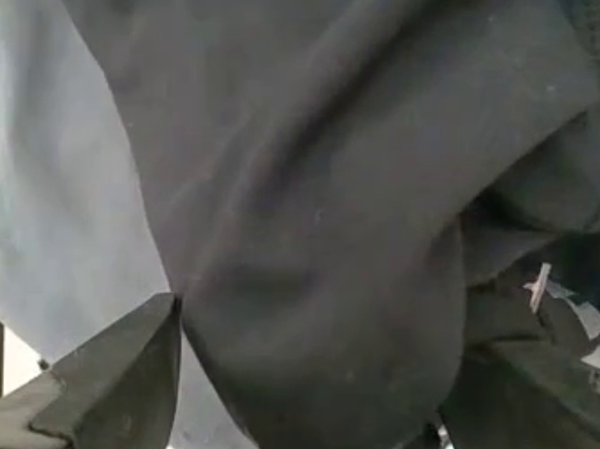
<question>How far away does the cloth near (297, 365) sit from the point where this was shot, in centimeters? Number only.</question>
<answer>9.3</answer>
